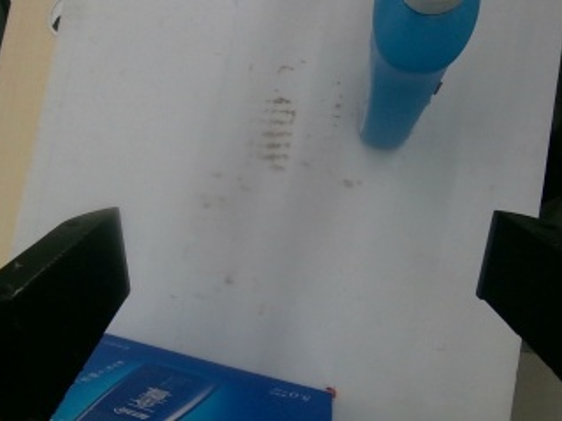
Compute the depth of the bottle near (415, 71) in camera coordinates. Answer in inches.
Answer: 8.3 inches
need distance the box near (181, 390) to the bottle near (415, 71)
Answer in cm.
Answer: 26.8 centimeters
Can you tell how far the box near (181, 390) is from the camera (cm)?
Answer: 28.3 centimeters
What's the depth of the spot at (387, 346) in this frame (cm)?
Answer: 33.9 centimeters
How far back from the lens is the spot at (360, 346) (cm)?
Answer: 34.2 centimeters
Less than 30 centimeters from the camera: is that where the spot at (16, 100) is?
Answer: no
